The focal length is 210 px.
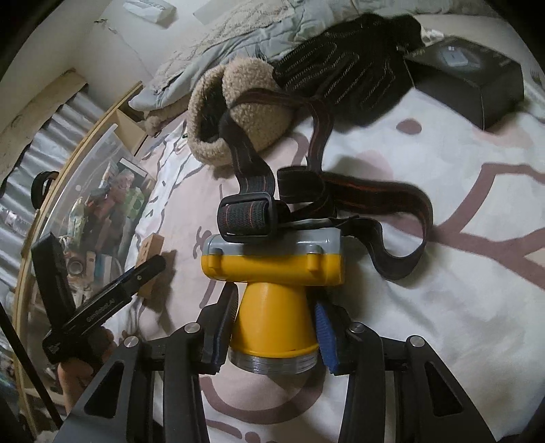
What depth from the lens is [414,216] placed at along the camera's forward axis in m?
0.106

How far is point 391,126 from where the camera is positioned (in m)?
0.142

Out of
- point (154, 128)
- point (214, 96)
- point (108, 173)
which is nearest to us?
point (214, 96)

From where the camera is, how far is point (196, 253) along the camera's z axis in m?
0.208

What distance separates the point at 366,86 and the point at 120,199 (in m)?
0.483

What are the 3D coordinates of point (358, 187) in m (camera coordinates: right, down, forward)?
(0.050, -0.028, 0.115)

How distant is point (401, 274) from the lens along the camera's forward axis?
94 mm

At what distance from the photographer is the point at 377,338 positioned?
0.213ft

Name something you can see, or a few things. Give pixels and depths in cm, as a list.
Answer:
- yellow headlamp (272, 303): 8.7 cm

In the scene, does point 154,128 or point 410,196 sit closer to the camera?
point 410,196

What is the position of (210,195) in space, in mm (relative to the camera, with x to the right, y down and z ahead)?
(-78, -47, 246)

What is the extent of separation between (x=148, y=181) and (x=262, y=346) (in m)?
0.535

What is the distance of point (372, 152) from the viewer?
0.468ft

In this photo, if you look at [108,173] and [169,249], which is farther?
[108,173]

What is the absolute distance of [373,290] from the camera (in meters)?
0.104

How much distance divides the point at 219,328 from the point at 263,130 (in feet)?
0.632

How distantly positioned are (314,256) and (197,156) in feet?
0.690

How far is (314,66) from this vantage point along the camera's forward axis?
0.159 metres
